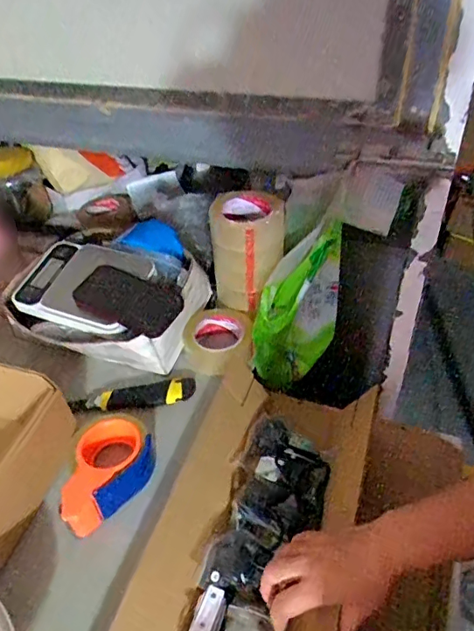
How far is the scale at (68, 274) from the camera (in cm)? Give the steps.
Edge pixels: (11, 302), (126, 329)
True size ~ 19.3 cm
Apparent size = sqrt((126 - 11)**2 + (329 - 302)**2) = 118 px
Focal length ~ 500 px
Depth = focal length * true size / apparent size = 500 * 19.3 / 118 = 81.8 cm
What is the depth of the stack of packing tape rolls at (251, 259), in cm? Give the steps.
Edge pixels: (247, 190), (247, 313)
True size ~ 20.2 cm
Apparent size = 313 - 190 = 123 px
Depth = focal length * true size / apparent size = 500 * 20.2 / 123 = 82.1 cm
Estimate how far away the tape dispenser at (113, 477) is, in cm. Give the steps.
Edge pixels: (60, 517), (152, 436)
True size ~ 15.6 cm
Apparent size = sqrt((152 - 60)**2 + (517 - 436)**2) = 123 px
Depth = focal length * true size / apparent size = 500 * 15.6 / 123 = 63.4 cm
